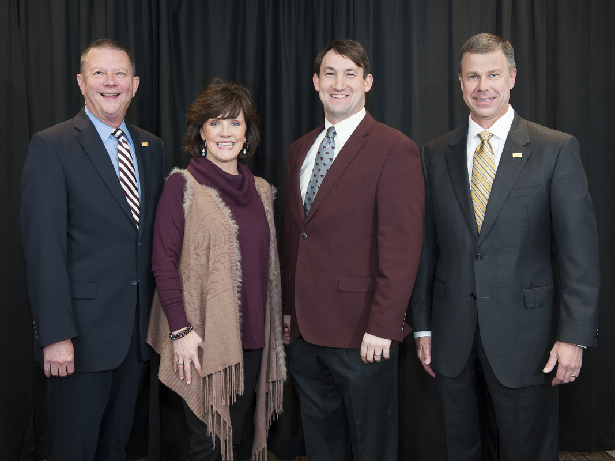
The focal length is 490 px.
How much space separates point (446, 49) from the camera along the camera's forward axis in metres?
2.89

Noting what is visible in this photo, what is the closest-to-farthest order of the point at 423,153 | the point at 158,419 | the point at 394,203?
the point at 394,203 < the point at 423,153 < the point at 158,419

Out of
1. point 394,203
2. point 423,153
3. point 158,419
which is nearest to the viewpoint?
point 394,203

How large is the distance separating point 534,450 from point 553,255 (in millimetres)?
735

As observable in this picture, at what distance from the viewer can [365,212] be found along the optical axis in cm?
190

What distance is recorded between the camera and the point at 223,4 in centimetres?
293

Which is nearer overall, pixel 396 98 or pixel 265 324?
pixel 265 324

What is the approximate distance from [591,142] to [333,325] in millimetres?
2066

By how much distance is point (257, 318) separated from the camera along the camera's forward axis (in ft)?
6.60

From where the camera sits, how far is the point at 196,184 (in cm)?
199

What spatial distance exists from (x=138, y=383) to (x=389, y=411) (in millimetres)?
1048

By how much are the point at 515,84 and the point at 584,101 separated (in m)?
0.45

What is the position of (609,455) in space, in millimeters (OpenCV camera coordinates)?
(1765, 1315, 2883)

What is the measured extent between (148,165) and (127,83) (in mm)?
346

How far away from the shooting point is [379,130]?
2.00m

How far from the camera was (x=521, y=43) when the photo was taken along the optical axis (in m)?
2.83

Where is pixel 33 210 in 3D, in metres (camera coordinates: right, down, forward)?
(-1.00, -0.07, 1.82)

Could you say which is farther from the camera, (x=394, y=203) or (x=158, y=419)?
(x=158, y=419)

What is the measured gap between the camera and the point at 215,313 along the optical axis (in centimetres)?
190

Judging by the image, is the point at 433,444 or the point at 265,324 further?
the point at 433,444

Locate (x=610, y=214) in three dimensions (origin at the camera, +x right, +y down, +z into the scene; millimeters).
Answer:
(1776, -93, 2895)

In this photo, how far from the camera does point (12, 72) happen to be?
2.78 meters

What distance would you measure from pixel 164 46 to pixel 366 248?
182 cm
